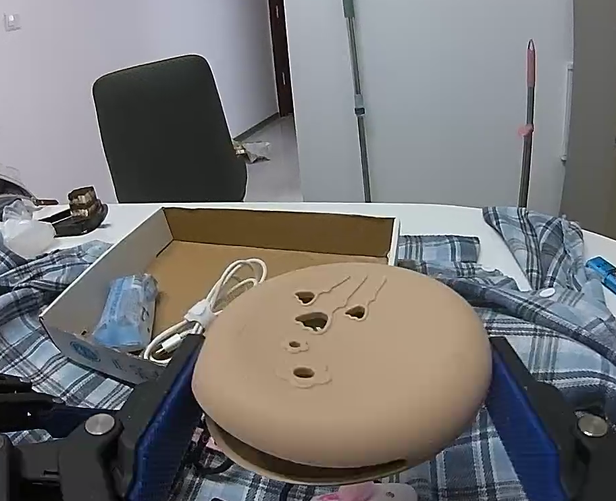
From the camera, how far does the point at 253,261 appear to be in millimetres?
330

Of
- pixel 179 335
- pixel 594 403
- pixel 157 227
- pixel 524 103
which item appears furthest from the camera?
pixel 524 103

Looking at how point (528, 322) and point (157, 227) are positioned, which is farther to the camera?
point (157, 227)

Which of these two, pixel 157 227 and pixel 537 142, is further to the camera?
pixel 537 142

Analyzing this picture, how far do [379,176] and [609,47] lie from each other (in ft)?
2.98

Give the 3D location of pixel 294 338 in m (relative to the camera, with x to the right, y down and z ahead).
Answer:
(-0.004, 0.024, 0.111)

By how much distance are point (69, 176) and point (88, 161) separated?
0.16 m

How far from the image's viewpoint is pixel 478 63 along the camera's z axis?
1143 millimetres

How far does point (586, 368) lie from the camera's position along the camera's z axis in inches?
6.74

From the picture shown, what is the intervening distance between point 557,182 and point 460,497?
1.37 metres

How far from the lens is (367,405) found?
8.6 centimetres

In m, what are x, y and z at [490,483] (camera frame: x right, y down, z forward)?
(0.090, 0.121, 0.173)

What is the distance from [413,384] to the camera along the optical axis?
3.54 inches

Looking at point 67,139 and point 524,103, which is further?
point 67,139

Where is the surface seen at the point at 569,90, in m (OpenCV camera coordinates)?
(0.835, -0.511, 1.069)

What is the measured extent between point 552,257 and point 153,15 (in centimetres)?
278.3

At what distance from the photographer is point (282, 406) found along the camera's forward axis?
0.288 ft

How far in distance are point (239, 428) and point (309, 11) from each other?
4.677 feet

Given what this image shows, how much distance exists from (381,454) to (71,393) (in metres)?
0.27

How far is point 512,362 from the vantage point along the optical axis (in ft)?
0.32

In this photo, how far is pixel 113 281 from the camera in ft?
1.06

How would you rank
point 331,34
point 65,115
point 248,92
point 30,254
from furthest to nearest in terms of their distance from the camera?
point 248,92, point 65,115, point 331,34, point 30,254

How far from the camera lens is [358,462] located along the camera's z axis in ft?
0.26
